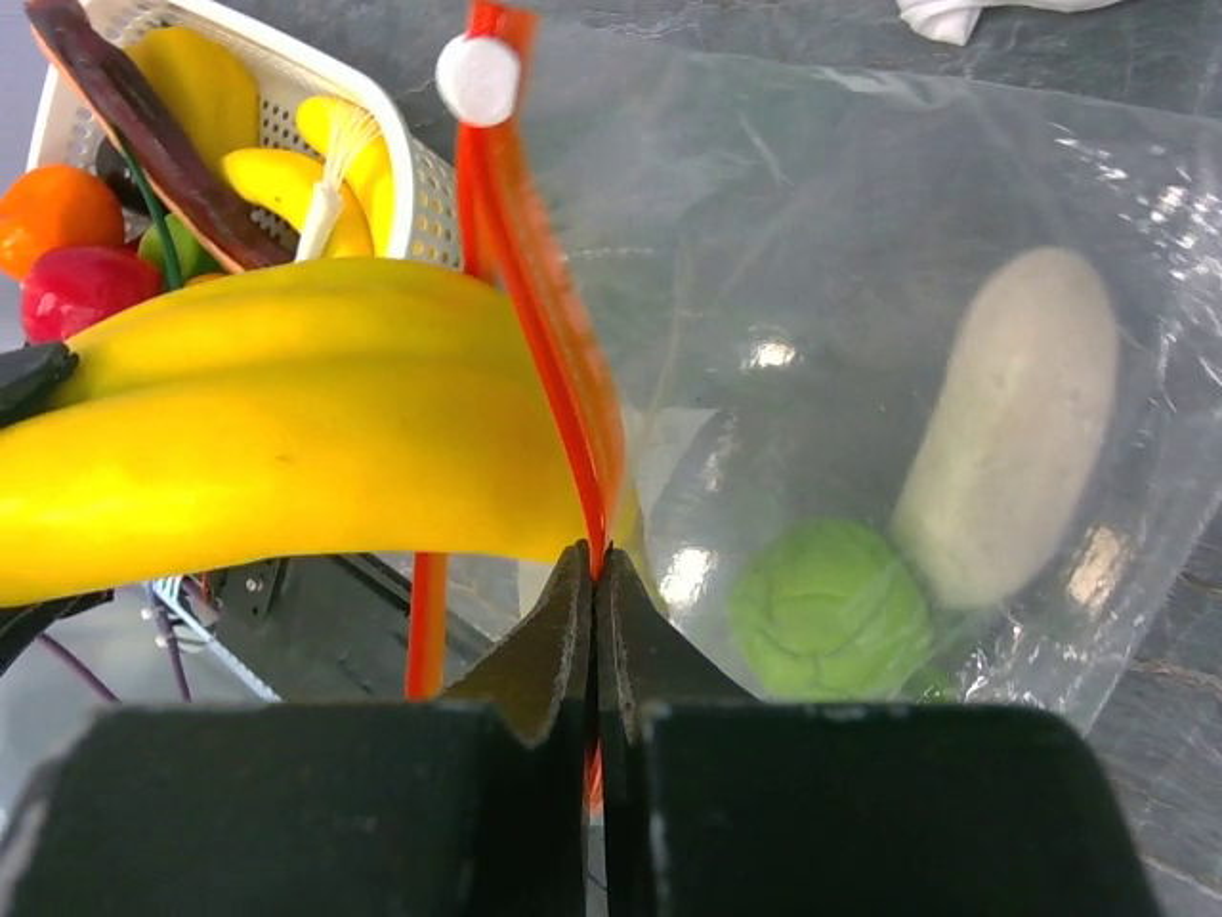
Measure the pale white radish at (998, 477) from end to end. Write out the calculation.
True span ~ 14.0 cm
Endpoints: (953, 607), (1077, 254)
Apparent span = sqrt((1077 - 953)**2 + (607 - 254)**2) = 374 px
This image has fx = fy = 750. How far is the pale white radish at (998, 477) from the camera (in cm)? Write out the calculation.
Distance from the camera = focal length * true span / apparent span = 750 * 14.0 / 374 = 28.1 cm
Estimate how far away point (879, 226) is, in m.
0.31
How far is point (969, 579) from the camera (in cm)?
28.7
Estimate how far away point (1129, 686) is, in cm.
27.7
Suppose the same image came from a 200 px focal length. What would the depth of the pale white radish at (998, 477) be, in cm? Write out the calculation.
Distance from the camera = focal length * true span / apparent span = 200 * 14.0 / 374 = 7.5 cm
